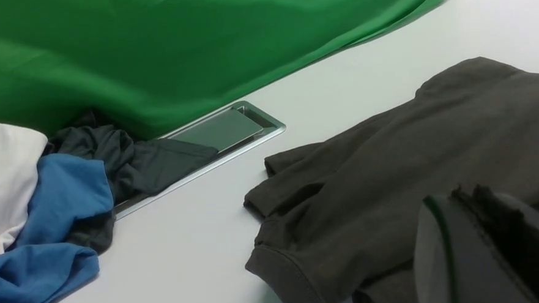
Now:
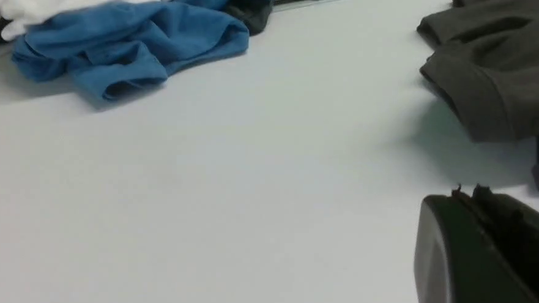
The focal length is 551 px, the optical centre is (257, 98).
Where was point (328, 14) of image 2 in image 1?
[167, 209]
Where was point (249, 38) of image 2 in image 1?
[98, 259]
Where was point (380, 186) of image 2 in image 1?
out of view
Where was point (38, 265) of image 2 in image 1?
out of view
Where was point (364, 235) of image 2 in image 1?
out of view
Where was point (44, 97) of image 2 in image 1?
out of view
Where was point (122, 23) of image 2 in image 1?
out of view
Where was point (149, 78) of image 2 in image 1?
out of view
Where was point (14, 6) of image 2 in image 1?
out of view
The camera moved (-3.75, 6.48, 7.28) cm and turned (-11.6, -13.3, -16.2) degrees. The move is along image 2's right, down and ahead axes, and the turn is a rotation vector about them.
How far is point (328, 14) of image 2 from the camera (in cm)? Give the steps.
Same point in image 1: (167, 209)
Lens distortion: small
With the camera's turn undone = (167, 209) rotated by (11.6, 13.3, 16.2) degrees = (284, 85)
Shift in y = 85 - 14 = 71 px
Pixels from centre = 85 - 98 = -13 px
Depth = (focal length * move down - pixels from centre * move ahead) / shift = (551 * 6.48 - (-13) * 7.28) / 71 = (3570.48 - (-94.64)) / 71 = 3665.12 / 71 = 51.6 cm
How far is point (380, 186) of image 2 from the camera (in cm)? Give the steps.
Same point in image 1: out of view, so can't triangulate
Estimated depth ≈ 33.0 cm
